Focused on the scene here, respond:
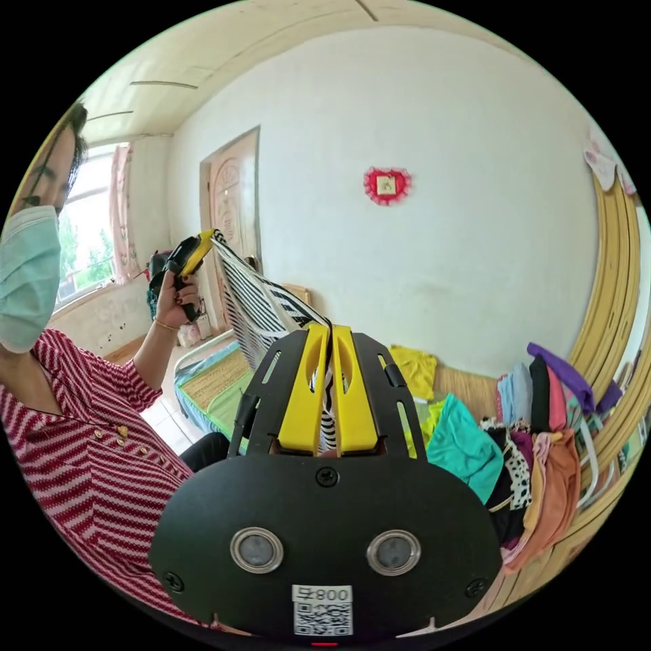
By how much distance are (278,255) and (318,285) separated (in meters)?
0.604

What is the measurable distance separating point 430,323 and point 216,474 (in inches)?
64.09

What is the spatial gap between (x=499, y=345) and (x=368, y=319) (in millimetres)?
1166

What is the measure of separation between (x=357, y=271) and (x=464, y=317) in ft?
3.196

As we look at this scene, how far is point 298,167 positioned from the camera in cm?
145.7

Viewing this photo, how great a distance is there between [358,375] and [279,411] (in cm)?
3.7

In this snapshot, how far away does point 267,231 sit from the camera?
1926 millimetres

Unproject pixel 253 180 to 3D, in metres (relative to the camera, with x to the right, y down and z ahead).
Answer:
(-0.890, -1.798, 1.755)

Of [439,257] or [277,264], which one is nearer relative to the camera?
[439,257]

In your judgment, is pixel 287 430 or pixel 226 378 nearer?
pixel 287 430

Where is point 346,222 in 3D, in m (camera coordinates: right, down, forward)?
(0.159, -0.937, 1.477)

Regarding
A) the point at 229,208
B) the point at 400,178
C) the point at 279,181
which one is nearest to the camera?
the point at 400,178

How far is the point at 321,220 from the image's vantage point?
1583 millimetres

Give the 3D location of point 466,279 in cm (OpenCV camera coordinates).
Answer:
(101.9, -38.6, 115.9)

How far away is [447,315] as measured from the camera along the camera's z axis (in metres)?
1.327

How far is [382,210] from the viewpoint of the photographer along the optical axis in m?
1.302

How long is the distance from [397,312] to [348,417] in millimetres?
1591

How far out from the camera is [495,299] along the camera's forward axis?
3.541 feet

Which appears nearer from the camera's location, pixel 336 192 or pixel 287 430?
pixel 287 430

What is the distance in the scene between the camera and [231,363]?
1.318 m

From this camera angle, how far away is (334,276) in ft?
5.673

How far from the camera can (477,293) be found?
3.755 ft

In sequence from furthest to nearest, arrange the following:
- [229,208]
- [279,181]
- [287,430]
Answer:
[229,208] > [279,181] > [287,430]
